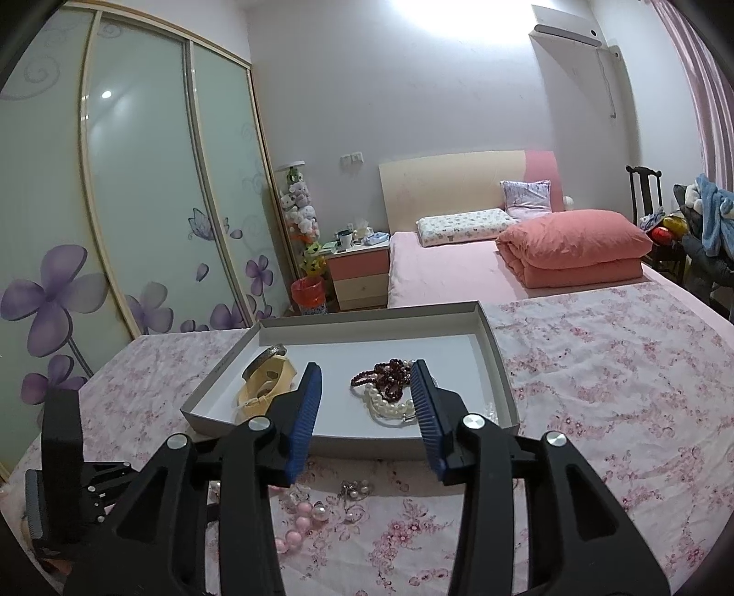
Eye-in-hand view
* **proximity winner the pink beads at (305, 511) vs the flowered wardrobe at (137, 206):** the pink beads
* **extra camera distance the nightstand at (362, 271) compared to the tray at (497, 362):** 174.4 centimetres
* **3D distance between the folded salmon duvet at (573, 248) and the flowered wardrobe at (137, 206):** 180.6 centimetres
* **viewer distance to the spot at (296, 416):** 8.3 centimetres
* **closest to lens, the red bin at (308, 296) or the folded salmon duvet at (573, 248):** the folded salmon duvet
* **distance camera to the spot at (469, 333):** 33.7 centimetres
* **the red bin at (308, 296) → the spot at (430, 431) length:** 197.6 centimetres
* **the nightstand at (362, 271) distance from the pink beads at (305, 511):** 186.1 centimetres
